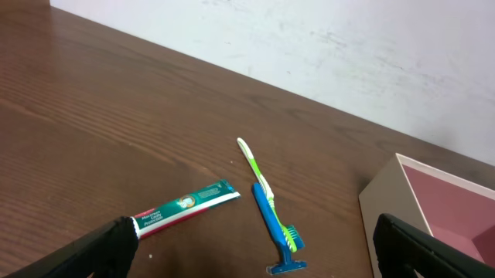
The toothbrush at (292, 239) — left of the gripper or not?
nope
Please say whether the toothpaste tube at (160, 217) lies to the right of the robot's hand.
nope
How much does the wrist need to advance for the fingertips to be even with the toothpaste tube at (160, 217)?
The toothpaste tube at (160, 217): 10.9 centimeters.
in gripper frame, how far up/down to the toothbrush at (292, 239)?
The up/down offset of the toothbrush at (292, 239) from the tool axis, in the gripper's frame, is 14.4 centimeters down.
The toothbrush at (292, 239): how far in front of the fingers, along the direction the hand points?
12.6 centimeters ahead.
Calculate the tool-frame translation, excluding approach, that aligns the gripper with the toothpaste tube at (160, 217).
Move the gripper 8.4 centimeters left and 9.7 centimeters down.
